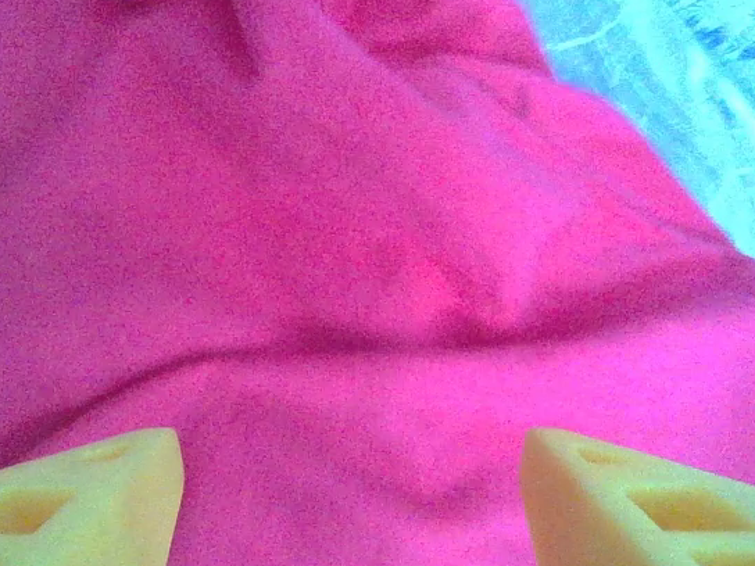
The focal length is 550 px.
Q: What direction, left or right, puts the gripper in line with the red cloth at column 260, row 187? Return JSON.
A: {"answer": "left"}
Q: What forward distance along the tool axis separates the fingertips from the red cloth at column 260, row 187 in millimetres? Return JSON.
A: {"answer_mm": 73}
